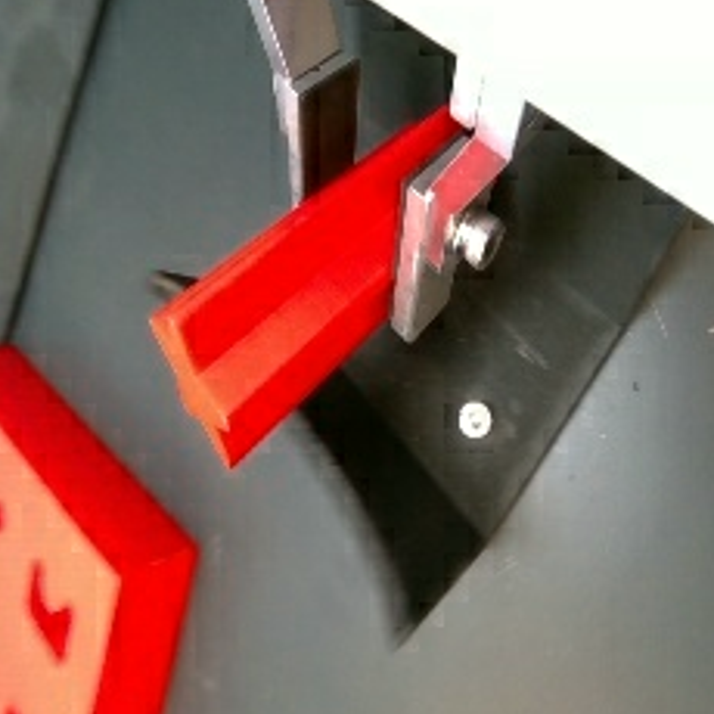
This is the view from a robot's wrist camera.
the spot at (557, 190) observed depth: 15.5cm
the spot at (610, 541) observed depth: 16.3cm
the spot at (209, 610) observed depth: 25.5cm
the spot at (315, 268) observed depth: 12.7cm
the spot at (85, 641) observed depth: 22.7cm
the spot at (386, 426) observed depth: 19.3cm
